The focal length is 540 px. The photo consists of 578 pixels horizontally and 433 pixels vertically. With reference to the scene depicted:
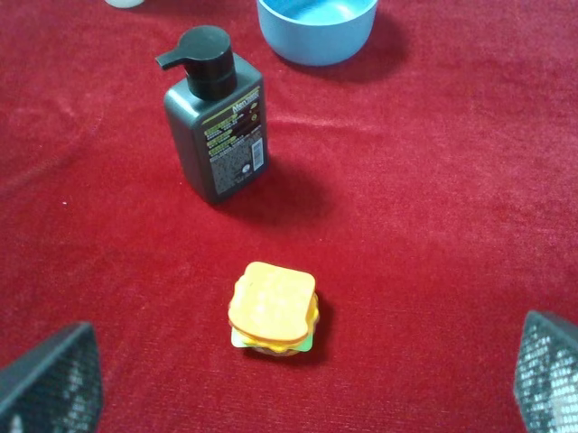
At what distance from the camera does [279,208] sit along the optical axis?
0.427 meters

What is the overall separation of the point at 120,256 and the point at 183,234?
4.9 centimetres

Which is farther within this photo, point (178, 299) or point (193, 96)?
point (178, 299)

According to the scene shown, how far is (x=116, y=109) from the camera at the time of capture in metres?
0.485

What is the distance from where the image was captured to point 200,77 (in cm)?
33.3

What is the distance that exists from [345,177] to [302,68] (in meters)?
0.131

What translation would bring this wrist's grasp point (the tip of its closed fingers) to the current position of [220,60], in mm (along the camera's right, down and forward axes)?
(-44, -126, 208)

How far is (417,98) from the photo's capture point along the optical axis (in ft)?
1.605

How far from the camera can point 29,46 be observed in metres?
0.531

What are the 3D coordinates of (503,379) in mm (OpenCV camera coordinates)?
(140, 103, 355)

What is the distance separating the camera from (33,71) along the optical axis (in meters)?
0.512

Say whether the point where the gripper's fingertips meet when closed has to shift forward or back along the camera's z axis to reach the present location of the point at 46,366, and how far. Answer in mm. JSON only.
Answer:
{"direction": "back", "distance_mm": 20}

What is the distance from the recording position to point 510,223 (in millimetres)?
418

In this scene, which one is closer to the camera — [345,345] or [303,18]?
[345,345]

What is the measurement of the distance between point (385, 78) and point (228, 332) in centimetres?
27.6

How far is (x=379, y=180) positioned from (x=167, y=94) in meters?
0.181

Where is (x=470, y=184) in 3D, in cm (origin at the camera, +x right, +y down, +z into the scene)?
(14.6, -2.8, 43.8)

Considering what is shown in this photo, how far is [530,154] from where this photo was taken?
45.4 centimetres

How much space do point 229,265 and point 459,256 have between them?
0.555 feet

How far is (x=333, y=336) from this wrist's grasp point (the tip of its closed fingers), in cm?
25.8

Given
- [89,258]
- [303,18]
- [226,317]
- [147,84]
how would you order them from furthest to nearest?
[303,18], [147,84], [89,258], [226,317]

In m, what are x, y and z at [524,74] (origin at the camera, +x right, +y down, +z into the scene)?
(0.218, -0.134, 0.505)

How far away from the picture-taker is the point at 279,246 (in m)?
0.409

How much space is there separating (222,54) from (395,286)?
0.197 metres

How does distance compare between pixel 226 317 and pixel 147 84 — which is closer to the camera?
pixel 226 317

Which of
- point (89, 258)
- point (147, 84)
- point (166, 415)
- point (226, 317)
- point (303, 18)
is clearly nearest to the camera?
point (166, 415)

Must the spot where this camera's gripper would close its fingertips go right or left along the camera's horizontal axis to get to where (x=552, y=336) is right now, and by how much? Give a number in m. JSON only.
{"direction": "right", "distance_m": 0.050}
